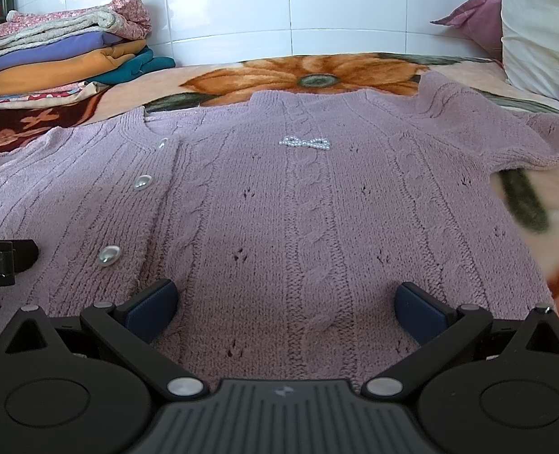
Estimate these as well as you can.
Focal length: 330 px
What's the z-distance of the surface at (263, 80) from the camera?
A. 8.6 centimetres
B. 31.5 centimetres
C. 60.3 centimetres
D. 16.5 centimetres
C
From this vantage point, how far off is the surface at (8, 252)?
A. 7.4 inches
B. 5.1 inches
B
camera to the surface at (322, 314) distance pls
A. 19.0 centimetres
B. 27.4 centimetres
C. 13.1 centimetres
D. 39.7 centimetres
C
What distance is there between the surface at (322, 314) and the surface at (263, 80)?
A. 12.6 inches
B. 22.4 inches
B
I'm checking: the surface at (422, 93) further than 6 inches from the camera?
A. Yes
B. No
A
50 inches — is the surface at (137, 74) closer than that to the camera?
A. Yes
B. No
A
